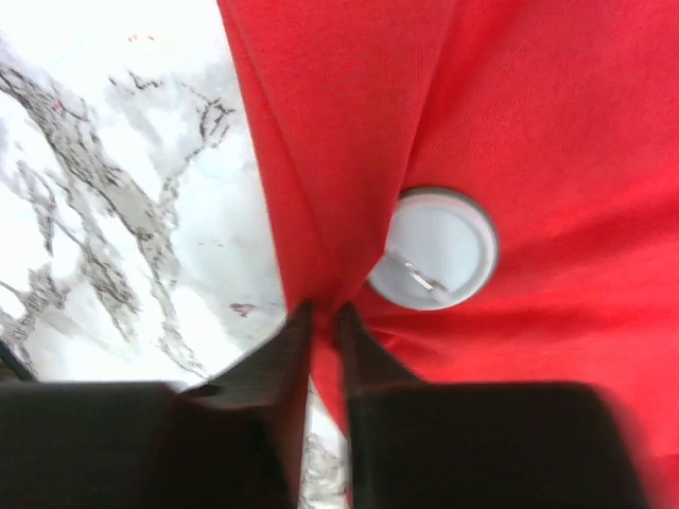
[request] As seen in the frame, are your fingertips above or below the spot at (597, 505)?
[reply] above
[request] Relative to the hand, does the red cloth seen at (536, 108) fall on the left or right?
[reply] right
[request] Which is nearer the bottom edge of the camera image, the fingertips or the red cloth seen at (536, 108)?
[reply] the fingertips
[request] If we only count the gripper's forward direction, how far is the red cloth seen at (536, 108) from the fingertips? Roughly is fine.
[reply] 2 cm
